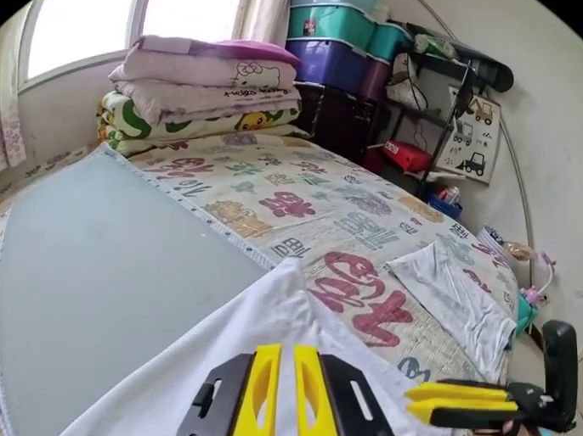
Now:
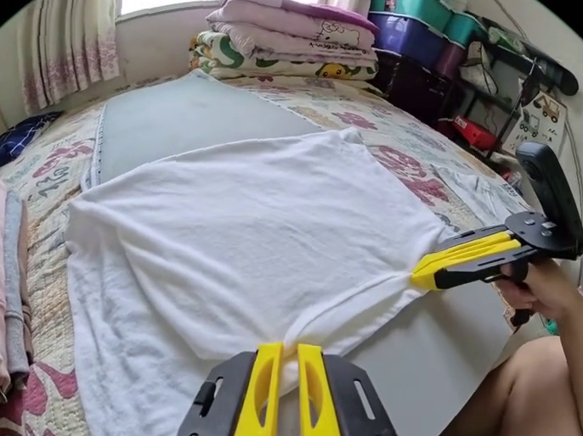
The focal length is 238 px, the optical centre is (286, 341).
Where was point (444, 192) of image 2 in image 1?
[406, 308]
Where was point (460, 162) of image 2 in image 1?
[408, 221]
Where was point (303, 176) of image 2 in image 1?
hidden
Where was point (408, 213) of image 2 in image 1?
hidden
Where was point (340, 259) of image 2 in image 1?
out of view
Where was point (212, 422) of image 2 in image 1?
on the gripper
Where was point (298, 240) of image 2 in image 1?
out of view
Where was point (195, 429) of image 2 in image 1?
on the gripper
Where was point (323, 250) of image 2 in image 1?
out of view
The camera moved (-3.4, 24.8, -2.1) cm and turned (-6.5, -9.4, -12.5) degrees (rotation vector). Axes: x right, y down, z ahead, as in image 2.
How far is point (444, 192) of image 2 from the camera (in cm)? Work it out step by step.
Match in image 1: (406, 308)
Lens distortion: too large to triangulate
Estimated depth ≈ 35.1 cm
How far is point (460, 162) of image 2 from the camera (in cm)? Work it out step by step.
Match in image 1: (408, 221)
Lens distortion: too large to triangulate
Estimated depth ≈ 49.0 cm
